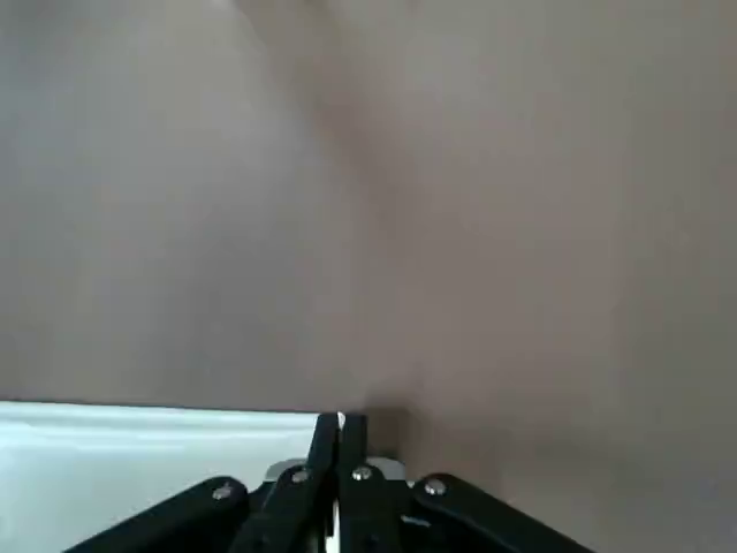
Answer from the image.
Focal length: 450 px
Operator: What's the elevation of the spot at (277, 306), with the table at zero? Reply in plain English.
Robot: Measured up from the table, the spot at (277, 306) is at 0 mm.
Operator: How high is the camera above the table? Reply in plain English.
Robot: The lens's height over the table is 171 mm.
